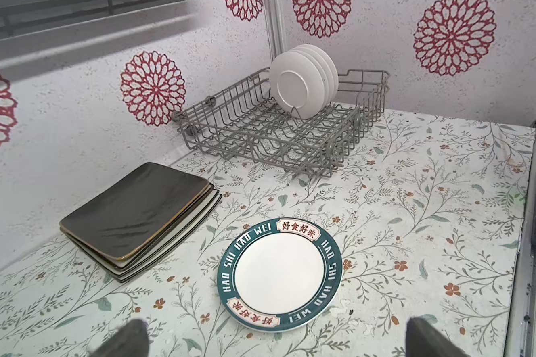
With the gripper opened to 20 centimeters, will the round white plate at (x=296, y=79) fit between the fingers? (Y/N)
Y
